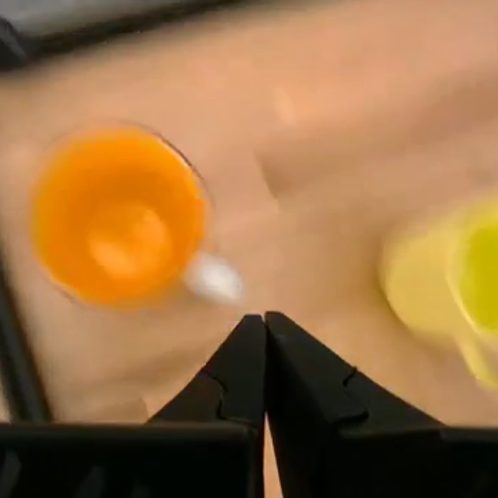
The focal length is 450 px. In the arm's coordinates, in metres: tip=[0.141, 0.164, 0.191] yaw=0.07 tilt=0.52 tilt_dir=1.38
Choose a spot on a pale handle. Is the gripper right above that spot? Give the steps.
Pale handle: pixel (213, 281)
Going straight down, the gripper lands at: (183, 325)
Gap right in the image ≈ 0.009 m
Gap up in the image ≈ 0.023 m
Image right, in the arm's axes = (cos(yaw), sin(yaw)) = (cos(0.07), sin(0.07)) = (0.998, 0.070)
Image up, in the arm's axes = (-sin(yaw), cos(yaw)) = (-0.070, 0.998)
Move = gap right · image right + gap up · image up = 0.009 · (0.998, 0.070) + 0.023 · (-0.070, 0.998) = (0.007, 0.024) m
New position = tip + move = (0.141, 0.164) + (0.007, 0.024) = (0.148, 0.188) m
Distance to move = √(0.007² + 0.024²) = 0.025 m
Lined up (within 0.02 m)? 0.025 ≥ 0.02, so no
